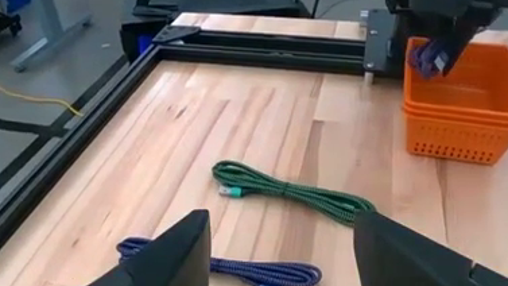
how far till the fingertips are even with the orange bin located at <468, 111>
Roughly 0.311 m.

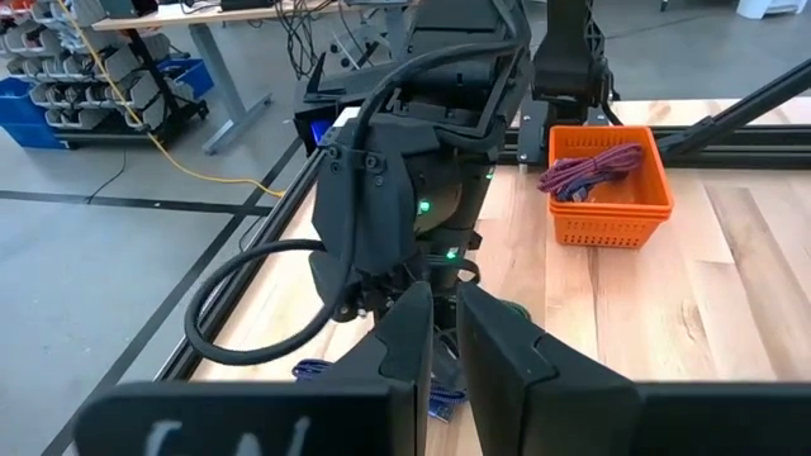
how far till the fingertips are even with the orange bin located at <612, 221>
Roughly 0.298 m.

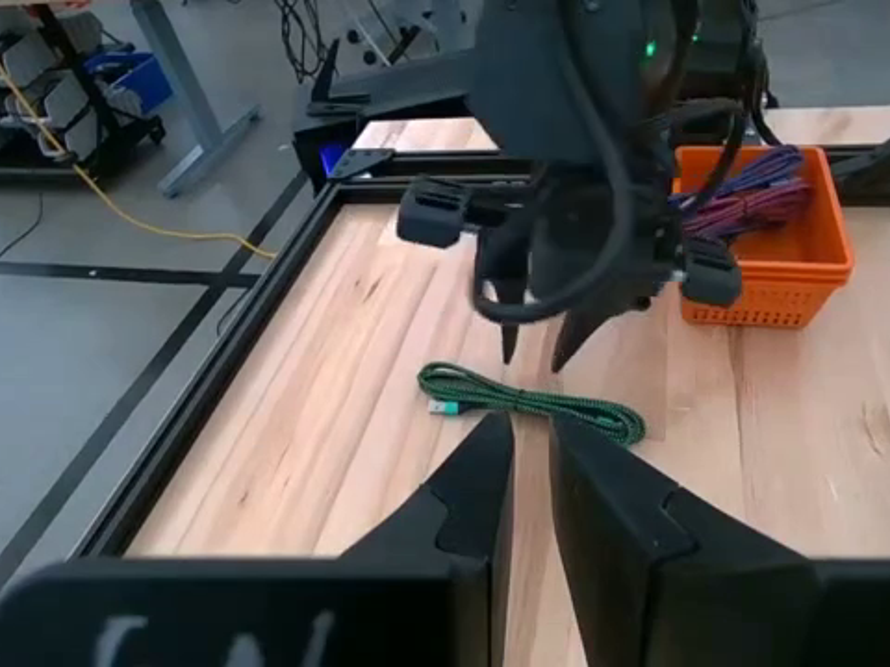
how far till the fingertips are even with the orange bin located at <774, 302>
Roughly 0.315 m.

